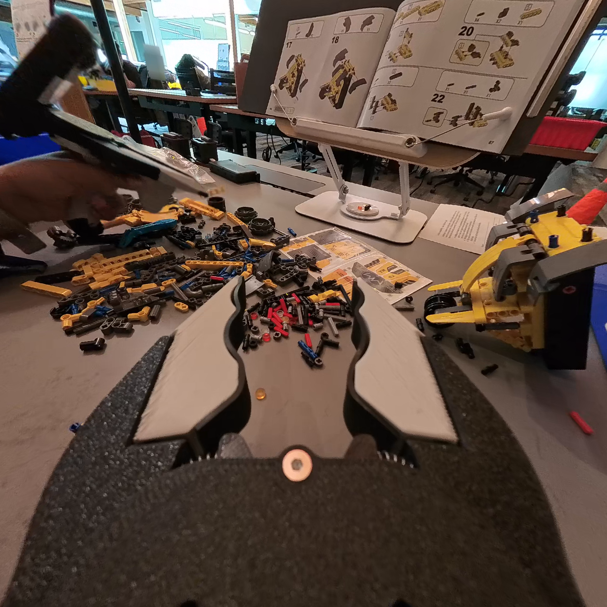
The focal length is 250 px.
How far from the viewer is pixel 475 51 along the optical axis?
0.859 ft

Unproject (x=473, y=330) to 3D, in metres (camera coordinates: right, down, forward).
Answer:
(0.179, 0.028, 0.268)

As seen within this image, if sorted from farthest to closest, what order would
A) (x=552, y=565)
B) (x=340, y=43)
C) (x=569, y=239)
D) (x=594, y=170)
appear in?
(x=594, y=170) > (x=340, y=43) > (x=569, y=239) > (x=552, y=565)

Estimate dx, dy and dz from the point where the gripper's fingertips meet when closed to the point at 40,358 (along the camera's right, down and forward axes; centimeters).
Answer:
(-21.6, 6.0, 5.6)

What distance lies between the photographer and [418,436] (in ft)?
0.20

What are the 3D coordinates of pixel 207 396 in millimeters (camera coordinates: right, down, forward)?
(-26, 26, 70)

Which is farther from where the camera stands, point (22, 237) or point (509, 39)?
point (22, 237)

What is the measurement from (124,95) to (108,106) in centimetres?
300.3

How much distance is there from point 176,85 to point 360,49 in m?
5.15

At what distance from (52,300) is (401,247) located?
443mm

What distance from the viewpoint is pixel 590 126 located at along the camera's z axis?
1.08m

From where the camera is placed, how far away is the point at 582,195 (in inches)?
131.96

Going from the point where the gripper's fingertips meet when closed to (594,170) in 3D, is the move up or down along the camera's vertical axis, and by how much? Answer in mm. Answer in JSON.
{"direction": "up", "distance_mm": 2216}

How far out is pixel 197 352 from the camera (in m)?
0.08

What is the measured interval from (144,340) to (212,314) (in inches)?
6.64

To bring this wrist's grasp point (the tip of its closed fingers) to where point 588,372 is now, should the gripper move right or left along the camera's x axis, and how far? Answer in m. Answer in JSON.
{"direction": "right", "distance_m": 0.262}

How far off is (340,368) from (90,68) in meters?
0.38

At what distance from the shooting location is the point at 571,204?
10.345ft

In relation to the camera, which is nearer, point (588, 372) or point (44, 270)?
point (588, 372)

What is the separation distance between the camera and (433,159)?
1.012 ft

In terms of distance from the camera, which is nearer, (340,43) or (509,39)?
(509,39)

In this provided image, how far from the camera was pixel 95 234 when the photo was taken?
33.0 cm

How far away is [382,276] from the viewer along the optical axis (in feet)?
1.09

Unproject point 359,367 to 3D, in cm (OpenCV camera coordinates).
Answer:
(1.7, 2.0, 7.9)

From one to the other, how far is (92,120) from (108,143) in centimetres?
68.1

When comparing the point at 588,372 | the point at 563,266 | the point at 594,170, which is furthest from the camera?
the point at 594,170

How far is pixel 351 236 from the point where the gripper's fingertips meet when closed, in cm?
29.4
